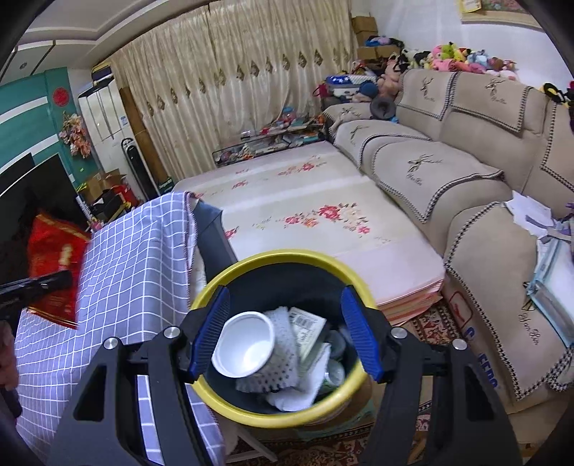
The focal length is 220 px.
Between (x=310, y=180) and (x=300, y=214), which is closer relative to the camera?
(x=300, y=214)

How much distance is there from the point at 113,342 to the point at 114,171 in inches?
101.31

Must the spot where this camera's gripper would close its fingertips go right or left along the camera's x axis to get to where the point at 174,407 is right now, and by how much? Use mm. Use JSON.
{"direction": "left", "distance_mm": 31}

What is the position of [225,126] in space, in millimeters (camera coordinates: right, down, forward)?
(-727, -1331, 2401)

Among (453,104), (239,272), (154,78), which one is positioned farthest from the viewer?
(154,78)

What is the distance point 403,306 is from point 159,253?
804 mm

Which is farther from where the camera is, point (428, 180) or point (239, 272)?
point (428, 180)

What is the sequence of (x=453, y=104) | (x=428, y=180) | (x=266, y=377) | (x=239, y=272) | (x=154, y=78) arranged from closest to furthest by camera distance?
1. (x=266, y=377)
2. (x=239, y=272)
3. (x=428, y=180)
4. (x=453, y=104)
5. (x=154, y=78)

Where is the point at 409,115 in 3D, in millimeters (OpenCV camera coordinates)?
(993, -960, 1371)

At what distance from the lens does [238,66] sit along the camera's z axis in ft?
6.423

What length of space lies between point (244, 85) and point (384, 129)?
175.6cm

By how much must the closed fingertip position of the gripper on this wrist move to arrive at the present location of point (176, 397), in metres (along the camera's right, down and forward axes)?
(-0.032, 0.009, -0.085)

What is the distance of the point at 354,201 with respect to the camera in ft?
3.928

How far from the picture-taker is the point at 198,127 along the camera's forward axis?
7.641ft

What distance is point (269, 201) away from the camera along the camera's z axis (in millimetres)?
1406

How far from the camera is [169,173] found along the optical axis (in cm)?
259.8

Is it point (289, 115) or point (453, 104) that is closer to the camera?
point (453, 104)

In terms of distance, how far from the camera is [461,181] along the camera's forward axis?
25.41 inches

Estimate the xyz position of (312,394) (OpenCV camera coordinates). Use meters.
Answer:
(0.038, 0.220, 0.246)

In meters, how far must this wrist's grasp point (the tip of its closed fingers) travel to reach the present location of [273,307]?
0.230

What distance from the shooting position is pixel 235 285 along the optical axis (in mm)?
306

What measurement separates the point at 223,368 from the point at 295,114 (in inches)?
106.33

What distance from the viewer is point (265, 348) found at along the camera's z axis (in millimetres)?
277

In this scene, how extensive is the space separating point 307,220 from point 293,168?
0.775 m

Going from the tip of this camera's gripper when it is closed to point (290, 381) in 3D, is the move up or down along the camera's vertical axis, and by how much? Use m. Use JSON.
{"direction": "down", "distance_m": 0.146}

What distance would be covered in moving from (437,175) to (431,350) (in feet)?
2.986

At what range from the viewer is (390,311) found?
718 mm
